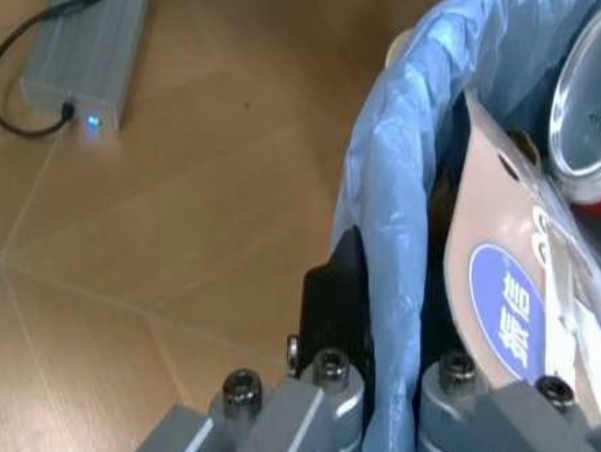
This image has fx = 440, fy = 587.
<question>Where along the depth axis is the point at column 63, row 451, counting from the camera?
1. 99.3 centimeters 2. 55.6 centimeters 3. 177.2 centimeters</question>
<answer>2</answer>
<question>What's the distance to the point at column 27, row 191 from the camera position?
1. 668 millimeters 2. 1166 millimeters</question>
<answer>1</answer>
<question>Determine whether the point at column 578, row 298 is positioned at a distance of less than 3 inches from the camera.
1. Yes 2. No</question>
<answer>2</answer>
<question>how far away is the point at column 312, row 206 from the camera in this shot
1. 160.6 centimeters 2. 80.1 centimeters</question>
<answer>2</answer>
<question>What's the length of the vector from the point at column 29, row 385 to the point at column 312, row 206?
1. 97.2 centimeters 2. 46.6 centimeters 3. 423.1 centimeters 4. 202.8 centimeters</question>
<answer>2</answer>
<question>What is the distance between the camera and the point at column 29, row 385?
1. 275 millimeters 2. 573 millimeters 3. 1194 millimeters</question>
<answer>2</answer>
